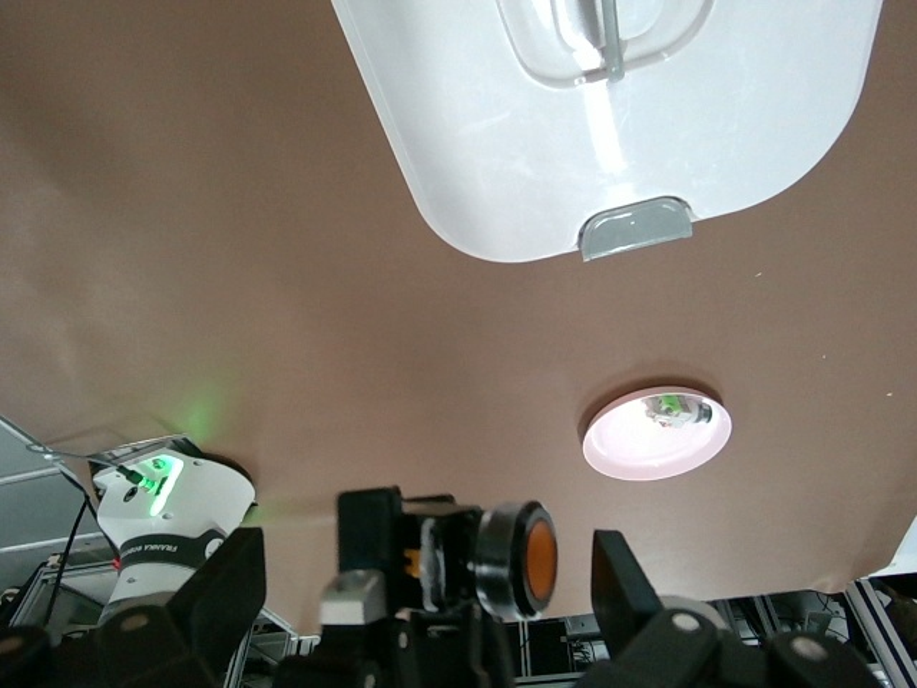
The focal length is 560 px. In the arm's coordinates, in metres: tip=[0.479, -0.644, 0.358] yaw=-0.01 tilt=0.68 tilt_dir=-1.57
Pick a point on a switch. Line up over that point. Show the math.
Switch: at (523, 556)
Going straight down, the gripper lands at: (437, 201)
Offset right in the image ≈ 0.041 m
Offset up in the image ≈ -0.124 m
Image right, in the arm's axes = (cos(yaw), sin(yaw)) = (cos(-0.01), sin(-0.01)) = (1.000, -0.010)
Image up, in the arm's axes = (-sin(yaw), cos(yaw)) = (0.010, 1.000)
Move = offset right · image right + offset up · image up = 0.041 · (1.000, -0.010) + (-0.124) · (0.010, 1.000) = (0.040, -0.124) m
New position = tip + move = (0.479, -0.644) + (0.040, -0.124) = (0.519, -0.768) m
Distance to move = √(0.040² + (-0.124)²) = 0.130 m
Lined up to begin with (within 0.02 m)? 0.130 ≥ 0.02, so no
